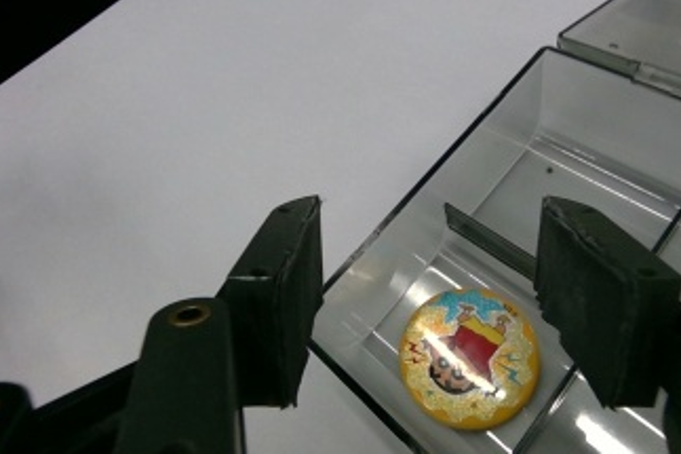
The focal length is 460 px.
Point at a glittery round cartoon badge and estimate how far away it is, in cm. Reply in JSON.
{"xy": [469, 351], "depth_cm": 14.4}
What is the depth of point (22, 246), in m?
0.227
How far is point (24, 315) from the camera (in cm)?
20.3
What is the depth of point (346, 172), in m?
0.204
